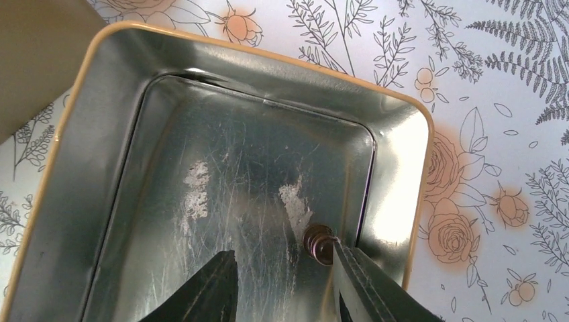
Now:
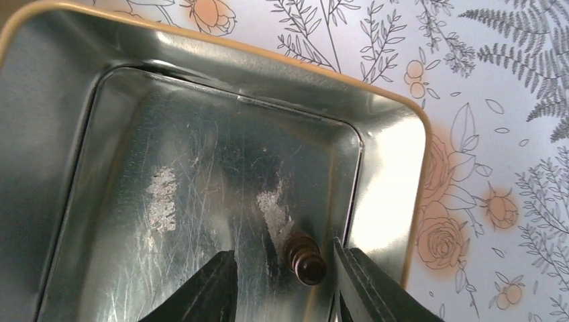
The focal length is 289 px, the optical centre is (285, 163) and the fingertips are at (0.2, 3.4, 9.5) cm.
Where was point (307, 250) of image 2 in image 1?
[324, 234]
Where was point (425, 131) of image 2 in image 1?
[427, 126]
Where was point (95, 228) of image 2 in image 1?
[138, 213]
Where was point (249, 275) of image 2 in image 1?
[271, 259]
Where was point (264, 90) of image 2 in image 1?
[287, 94]
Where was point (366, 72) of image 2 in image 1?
[379, 79]
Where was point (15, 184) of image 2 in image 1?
[84, 170]
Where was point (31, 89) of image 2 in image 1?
[102, 91]
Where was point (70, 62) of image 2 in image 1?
[130, 70]
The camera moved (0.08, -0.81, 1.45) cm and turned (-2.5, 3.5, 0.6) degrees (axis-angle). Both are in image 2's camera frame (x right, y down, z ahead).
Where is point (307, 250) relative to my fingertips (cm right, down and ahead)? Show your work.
In image 1: (324, 234)
Lens distortion: small
Without the rotation = (324, 234) rotated by (2.5, -3.5, -0.6) degrees = (307, 220)
Shift in y = 220 - 250 = -30 px
Pixels from centre = 220 - 163 = 57 px
Depth = (focal length * move down - pixels from centre * move ahead) / shift = (289 * (-0.81) - 57 * 1.45) / (-30) = (-234.09 - 82.65) / (-30) = -316.74 / (-30) = 10.6 cm
Right of the camera = (x - centre x) * depth / focal length = (307 - 285) * 10.6 / 289 = 0.8 cm
Down from the camera = (y - centre y) * depth / focal length = (250 - 163) * 10.6 / 289 = 3.2 cm
Offset = (right, down, depth) - fingertips = (0.8, 3.2, 10.6) - (0.2, 3.4, 9.5) = (0.6, -0.2, 1.1) cm
Between the fingers? maybe
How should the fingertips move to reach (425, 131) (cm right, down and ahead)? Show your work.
In image 1: (427, 126)
Lens distortion: small
Without the rotation = (427, 126) rotated by (2.5, -3.5, -0.6) degrees = (406, 113)
Shift in x = 406 - 425 = -19 px
Pixels from centre = 406 - 285 = 121 px
Depth = (focal length * move right - pixels from centre * move ahead) / shift = (289 * 0.08 - 121 * 1.45) / (-19) = (23.12 - 175.45) / (-19) = -152.33 / (-19) = 8.0 cm
Right of the camera = (x - centre x) * depth / focal length = (425 - 285) * 8.0 / 289 = 3.9 cm
Down from the camera = (y - centre y) * depth / focal length = (131 - 163) * 8.0 / 289 = -0.9 cm
Offset = (right, down, depth) - fingertips = (3.9, -0.9, 8.0) - (0.2, 3.4, 9.5) = (3.7, -4.3, -1.5) cm
Between the fingers? no
